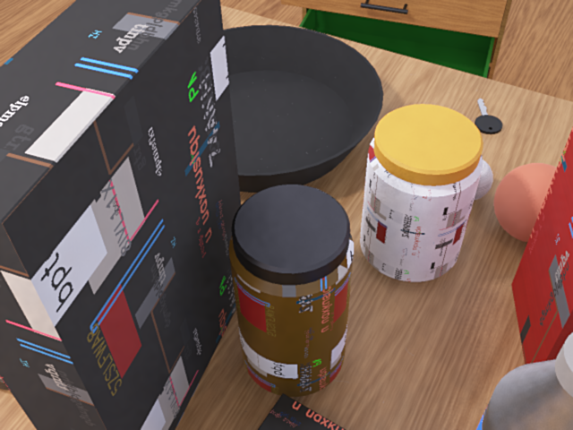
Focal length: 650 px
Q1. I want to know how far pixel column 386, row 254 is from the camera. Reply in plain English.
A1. From where the picture was taken, pixel column 386, row 254 is about 51.3 cm away.

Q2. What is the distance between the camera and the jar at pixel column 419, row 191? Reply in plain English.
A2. The camera depth at the jar at pixel column 419, row 191 is 45.4 cm.

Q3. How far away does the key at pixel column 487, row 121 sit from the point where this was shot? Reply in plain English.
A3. In camera coordinates, the key at pixel column 487, row 121 has a depth of 66.4 cm.

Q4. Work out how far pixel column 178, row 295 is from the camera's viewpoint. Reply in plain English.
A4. The camera is separated from pixel column 178, row 295 by 39.5 cm.

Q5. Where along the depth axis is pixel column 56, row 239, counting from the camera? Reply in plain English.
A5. The depth of pixel column 56, row 239 is 26.0 cm.

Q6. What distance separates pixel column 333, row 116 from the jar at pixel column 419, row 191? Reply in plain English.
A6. The real-world distance between pixel column 333, row 116 and the jar at pixel column 419, row 191 is approximately 24.0 cm.

